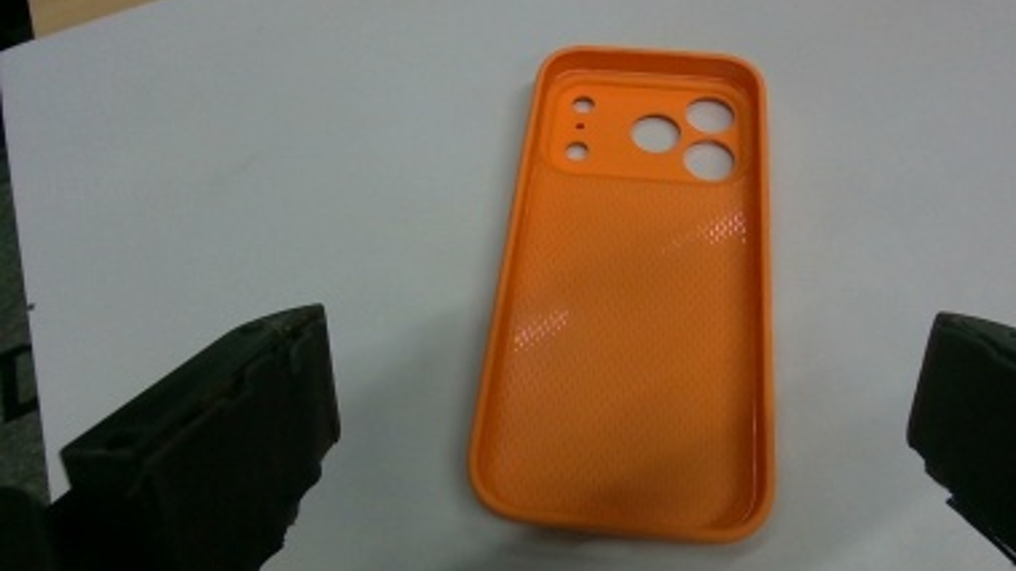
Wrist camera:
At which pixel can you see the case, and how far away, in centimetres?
(631, 296), 17.0 cm

